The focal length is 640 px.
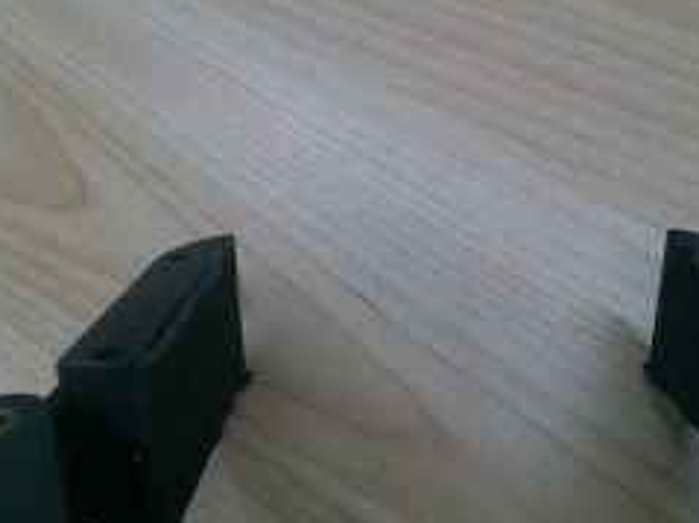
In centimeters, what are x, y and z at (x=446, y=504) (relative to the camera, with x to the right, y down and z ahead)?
(1.5, 3.6, 9.6)

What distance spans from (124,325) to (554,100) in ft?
0.32

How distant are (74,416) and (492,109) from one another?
0.10 meters

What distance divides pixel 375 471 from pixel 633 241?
0.06 m

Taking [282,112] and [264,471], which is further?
[282,112]

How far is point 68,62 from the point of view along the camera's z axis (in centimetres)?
14.2

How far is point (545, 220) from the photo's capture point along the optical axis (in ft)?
0.38

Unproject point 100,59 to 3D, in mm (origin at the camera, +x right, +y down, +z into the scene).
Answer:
(-54, -45, 142)

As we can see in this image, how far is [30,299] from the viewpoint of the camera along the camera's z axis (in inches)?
4.56

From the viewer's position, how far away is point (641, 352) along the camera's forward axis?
104 mm

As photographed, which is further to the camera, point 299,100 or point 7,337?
point 299,100

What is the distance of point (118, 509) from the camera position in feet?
0.21

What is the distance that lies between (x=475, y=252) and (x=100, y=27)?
0.10 metres

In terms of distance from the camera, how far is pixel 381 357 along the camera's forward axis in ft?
0.35

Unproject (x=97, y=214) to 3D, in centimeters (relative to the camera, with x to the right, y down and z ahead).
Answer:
(-4.7, -0.9, 12.3)

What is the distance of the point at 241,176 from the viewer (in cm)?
12.5

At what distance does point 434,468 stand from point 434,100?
0.07m

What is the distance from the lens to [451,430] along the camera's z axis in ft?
0.33

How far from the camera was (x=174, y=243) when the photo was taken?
0.391ft

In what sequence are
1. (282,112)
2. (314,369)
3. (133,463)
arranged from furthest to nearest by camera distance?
(282,112) → (314,369) → (133,463)

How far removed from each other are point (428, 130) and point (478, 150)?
11 mm

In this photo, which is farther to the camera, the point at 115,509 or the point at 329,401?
the point at 329,401

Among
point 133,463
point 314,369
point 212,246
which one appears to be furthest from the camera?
point 314,369
